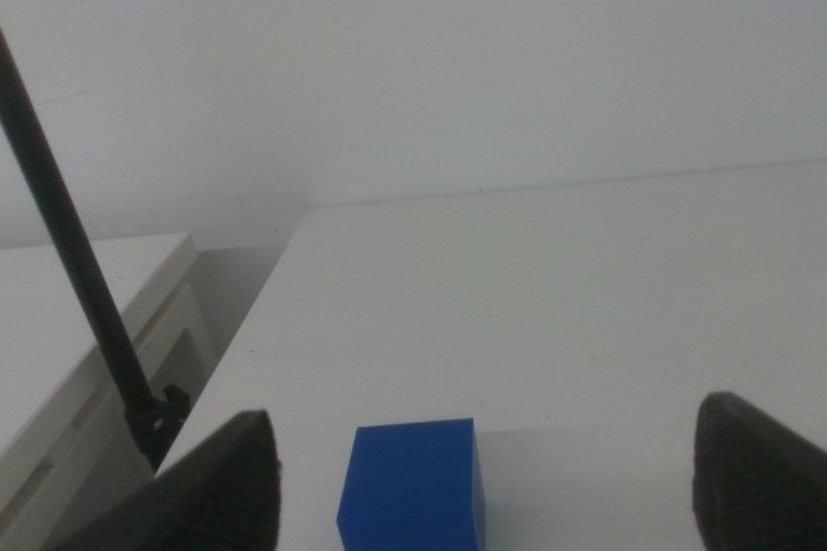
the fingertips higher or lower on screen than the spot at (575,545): Higher.
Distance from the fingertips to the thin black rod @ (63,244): 41.0 cm.
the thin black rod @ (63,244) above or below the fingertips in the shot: Above.
